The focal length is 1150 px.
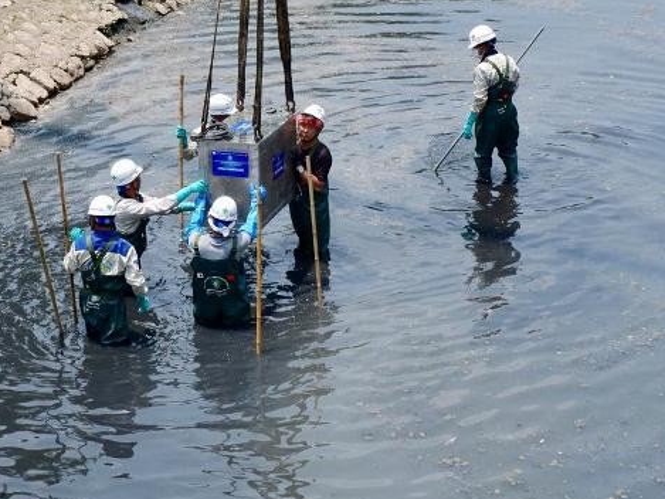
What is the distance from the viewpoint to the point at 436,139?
1799 cm

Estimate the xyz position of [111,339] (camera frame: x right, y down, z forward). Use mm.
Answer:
(-2313, 941, 12103)

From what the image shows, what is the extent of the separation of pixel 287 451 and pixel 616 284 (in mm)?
4840

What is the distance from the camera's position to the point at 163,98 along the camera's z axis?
794 inches

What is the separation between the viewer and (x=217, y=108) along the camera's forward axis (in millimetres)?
12760

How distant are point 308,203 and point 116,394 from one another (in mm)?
3595

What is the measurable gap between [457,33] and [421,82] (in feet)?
11.1

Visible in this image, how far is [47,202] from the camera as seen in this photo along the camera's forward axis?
1572 centimetres

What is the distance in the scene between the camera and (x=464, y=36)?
916 inches

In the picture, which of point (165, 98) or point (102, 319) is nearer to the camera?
point (102, 319)

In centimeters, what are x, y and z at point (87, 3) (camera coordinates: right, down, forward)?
(-503, -505, 2364)

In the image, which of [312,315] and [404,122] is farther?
[404,122]

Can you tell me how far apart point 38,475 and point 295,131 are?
17.2 ft

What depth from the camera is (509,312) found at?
12.7m

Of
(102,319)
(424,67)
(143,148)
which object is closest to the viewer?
(102,319)

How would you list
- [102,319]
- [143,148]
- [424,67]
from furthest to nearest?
[424,67] → [143,148] → [102,319]

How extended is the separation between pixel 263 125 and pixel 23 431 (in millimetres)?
4404

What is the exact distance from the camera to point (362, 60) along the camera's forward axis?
21.9m

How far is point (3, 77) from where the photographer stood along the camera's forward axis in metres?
19.6

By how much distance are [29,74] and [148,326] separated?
9.13 meters

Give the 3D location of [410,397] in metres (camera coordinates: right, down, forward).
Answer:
(0.75, 1.42, 11.04)

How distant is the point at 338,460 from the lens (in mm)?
10164

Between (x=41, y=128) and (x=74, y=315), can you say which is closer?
(x=74, y=315)
